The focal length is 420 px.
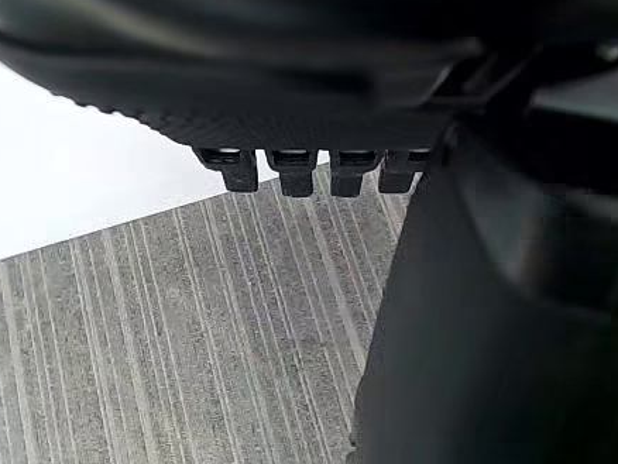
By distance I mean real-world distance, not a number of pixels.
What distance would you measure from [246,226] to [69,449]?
1.301 feet

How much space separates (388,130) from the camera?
0.066 m

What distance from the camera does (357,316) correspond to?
0.604 metres

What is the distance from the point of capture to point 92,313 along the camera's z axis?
2.055 ft

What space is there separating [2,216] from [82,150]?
7.31 inches

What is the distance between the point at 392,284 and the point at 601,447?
0.118 ft

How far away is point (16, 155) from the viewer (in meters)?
0.467

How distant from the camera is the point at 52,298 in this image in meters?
0.636

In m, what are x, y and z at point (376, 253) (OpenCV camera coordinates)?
(0.103, 0.033, 0.632)

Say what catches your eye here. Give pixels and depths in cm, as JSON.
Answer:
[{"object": "wood floor", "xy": [99, 382], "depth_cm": 59.4}]

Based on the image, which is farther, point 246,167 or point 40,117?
point 40,117

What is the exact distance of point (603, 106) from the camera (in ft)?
0.157

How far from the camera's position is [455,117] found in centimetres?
5.6

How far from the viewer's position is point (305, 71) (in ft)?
0.170

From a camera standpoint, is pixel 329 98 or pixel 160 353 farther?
pixel 160 353

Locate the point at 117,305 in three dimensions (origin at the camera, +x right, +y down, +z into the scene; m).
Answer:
(-0.285, 0.111, 0.629)

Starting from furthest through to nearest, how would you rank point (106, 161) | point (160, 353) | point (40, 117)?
point (160, 353)
point (106, 161)
point (40, 117)

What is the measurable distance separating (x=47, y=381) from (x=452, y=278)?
27.67 inches
